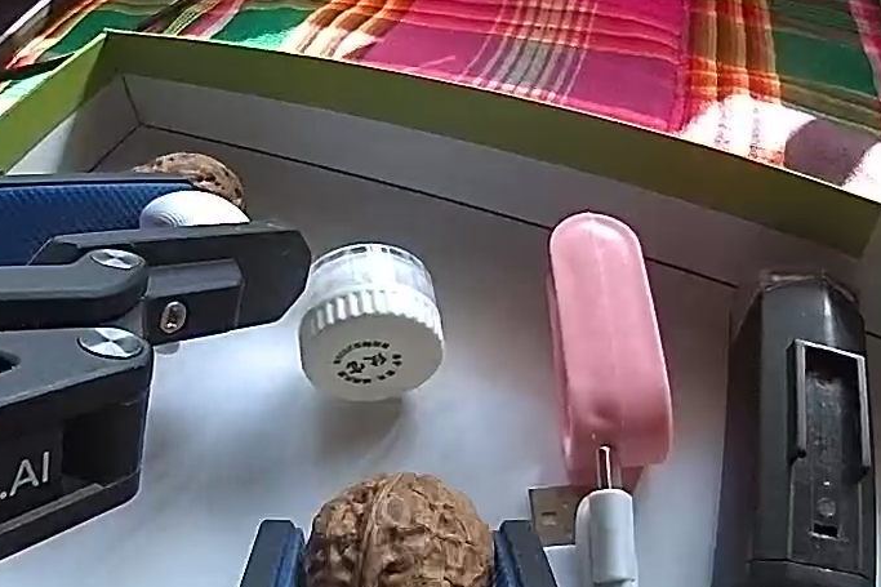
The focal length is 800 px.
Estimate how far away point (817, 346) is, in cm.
12.6
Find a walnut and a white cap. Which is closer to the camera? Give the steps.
Walnut: at (400, 565), depth ≈ 10.4 cm
White cap: at (372, 336), depth ≈ 14.3 cm
Compare the depths: 10.4 < 14.3
Closer: walnut
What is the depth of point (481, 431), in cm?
15.2
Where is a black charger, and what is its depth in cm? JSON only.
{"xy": [801, 450], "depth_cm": 11.4}
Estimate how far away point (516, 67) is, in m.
0.232
